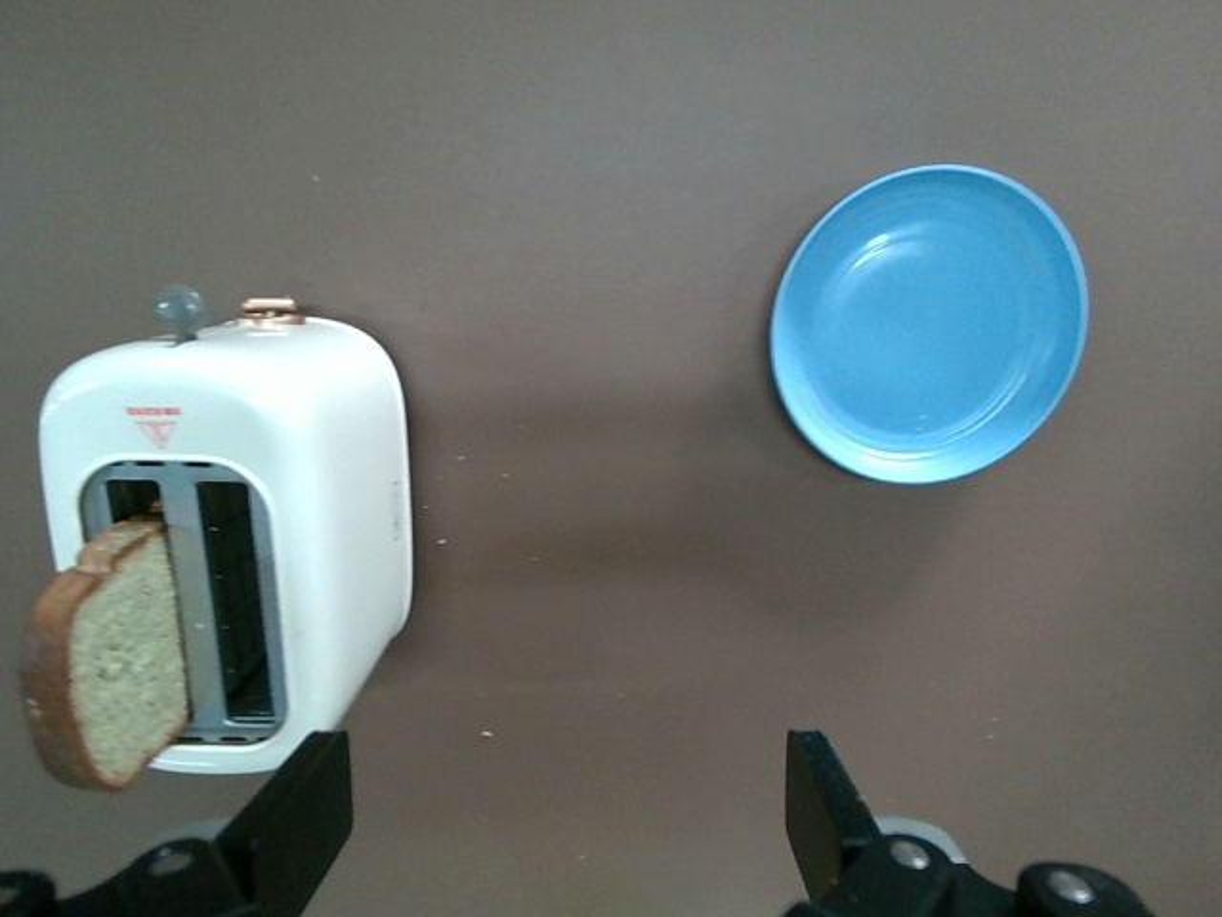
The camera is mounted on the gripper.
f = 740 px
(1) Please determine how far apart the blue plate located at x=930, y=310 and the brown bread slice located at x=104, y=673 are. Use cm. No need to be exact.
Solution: 49 cm
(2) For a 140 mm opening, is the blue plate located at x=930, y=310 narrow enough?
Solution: no
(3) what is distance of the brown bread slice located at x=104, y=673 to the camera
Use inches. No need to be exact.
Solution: 12 in
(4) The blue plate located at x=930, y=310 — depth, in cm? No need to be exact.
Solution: 48 cm
